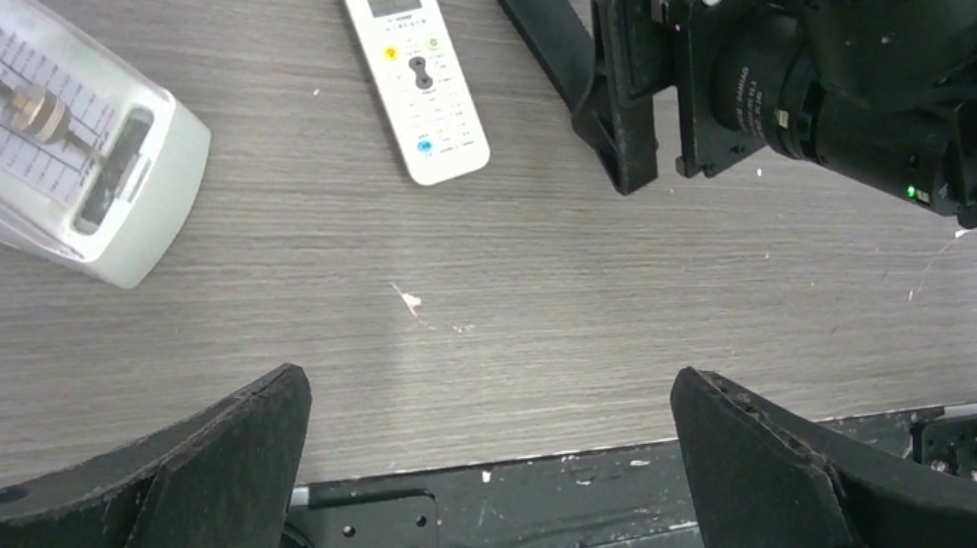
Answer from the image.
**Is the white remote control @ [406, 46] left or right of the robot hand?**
Left

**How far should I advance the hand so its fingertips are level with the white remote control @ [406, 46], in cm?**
About 24.2 cm

